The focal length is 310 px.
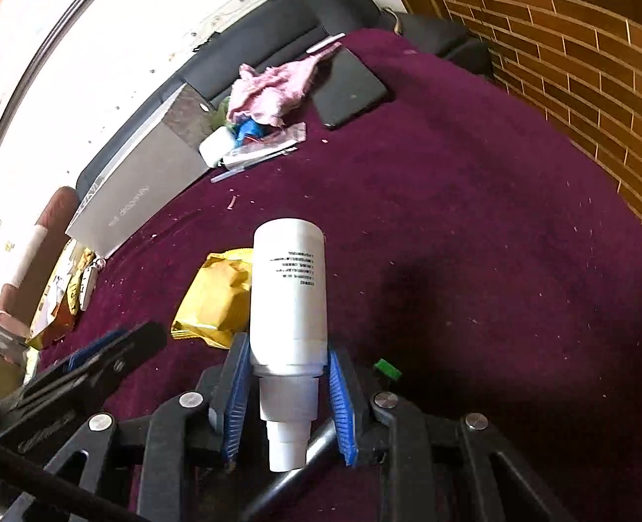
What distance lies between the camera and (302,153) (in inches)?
11.31

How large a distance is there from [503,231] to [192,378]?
0.231 metres

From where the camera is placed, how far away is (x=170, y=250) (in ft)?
1.073

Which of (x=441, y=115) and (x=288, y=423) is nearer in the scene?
(x=288, y=423)

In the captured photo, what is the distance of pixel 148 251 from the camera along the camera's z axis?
36.3cm

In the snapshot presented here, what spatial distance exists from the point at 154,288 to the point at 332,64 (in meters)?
0.353

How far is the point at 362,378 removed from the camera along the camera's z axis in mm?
91

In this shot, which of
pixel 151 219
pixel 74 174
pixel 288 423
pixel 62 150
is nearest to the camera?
pixel 288 423

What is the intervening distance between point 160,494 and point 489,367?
134 millimetres

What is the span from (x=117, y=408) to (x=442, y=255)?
0.318 meters

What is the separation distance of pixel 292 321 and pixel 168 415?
0.053m

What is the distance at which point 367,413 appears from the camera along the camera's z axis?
76mm

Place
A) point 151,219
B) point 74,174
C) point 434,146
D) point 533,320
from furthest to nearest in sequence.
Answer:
point 74,174, point 151,219, point 434,146, point 533,320

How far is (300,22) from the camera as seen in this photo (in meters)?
1.012

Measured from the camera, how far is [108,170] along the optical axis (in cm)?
49.5

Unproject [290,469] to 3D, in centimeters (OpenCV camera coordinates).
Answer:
(-0.9, 7.6, 9.3)

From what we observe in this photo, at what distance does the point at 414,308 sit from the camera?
0.507ft

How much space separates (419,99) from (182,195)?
1.053 ft

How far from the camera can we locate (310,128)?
1.002ft

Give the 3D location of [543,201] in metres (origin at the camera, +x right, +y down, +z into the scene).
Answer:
(0.129, -0.034, 0.139)

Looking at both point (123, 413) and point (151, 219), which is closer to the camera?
point (123, 413)

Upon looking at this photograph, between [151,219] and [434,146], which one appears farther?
[151,219]

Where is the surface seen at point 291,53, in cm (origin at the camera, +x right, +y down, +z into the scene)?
(-10.1, -89.0, 108.7)
